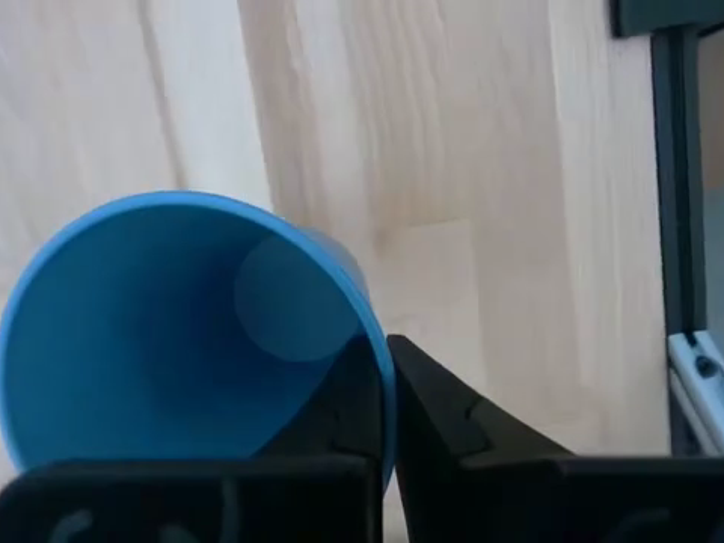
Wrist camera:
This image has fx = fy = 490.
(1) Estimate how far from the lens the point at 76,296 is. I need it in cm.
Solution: Close to 10.5 cm.
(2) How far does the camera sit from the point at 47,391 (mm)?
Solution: About 100 mm.
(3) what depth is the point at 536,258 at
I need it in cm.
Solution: Close to 24.2 cm.
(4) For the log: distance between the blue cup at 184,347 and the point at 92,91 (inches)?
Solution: Just about 6.1 in.
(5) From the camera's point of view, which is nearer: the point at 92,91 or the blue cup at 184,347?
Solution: Pretty sure it's the blue cup at 184,347.
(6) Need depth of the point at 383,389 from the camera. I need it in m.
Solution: About 0.083 m from the camera.
